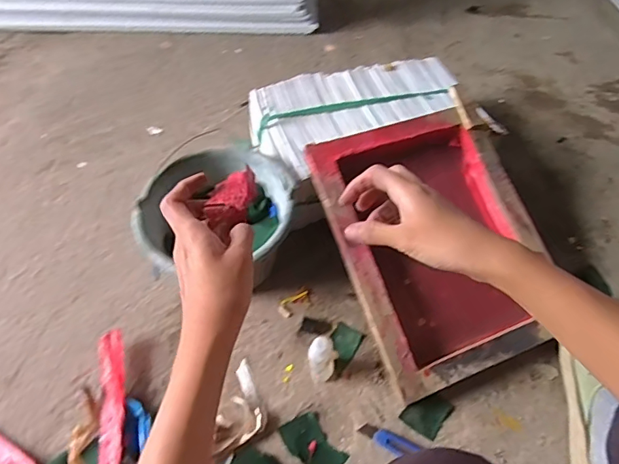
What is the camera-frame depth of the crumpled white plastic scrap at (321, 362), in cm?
70.3
